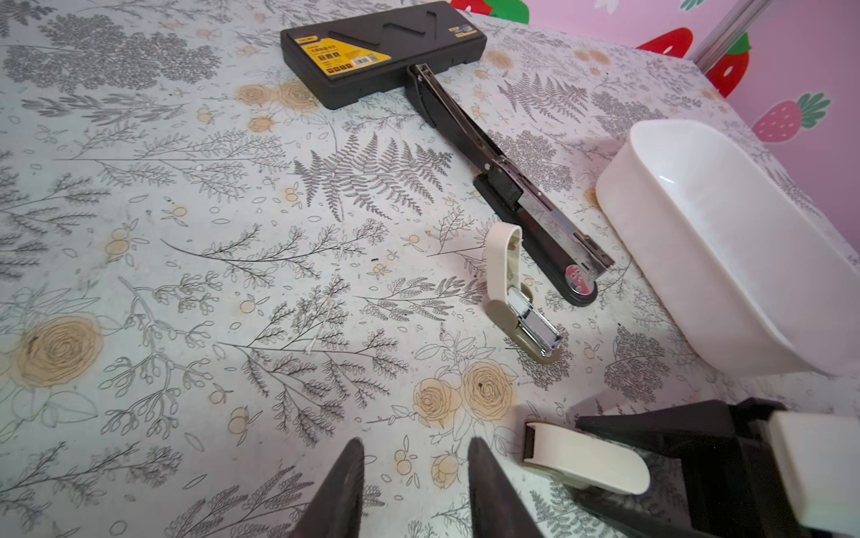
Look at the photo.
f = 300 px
How far forward is the white tray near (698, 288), measured from the fingertips along where the gripper points?
around 16.0 cm

I need to center on the long black stapler near (513, 187). Shift left or right?
right

Determine whether the black case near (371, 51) is positioned to the right of the gripper in the frame. (Y/N)
N

does the gripper need to shift left to line up with the white tray
(Y/N)
N

How far do the arm's fingertips sit from the closed cream stapler near (585, 457)?
around 13.8 cm

L/R offset to the small beige stapler near (521, 298) from the tips?
right 8.3 cm

Distance the end effector must still advance to come level with the long black stapler near (513, 187)?
around 22.1 cm

For the gripper to line up with the black case, what vertical move in the gripper frame is needed?
up 14.9 cm

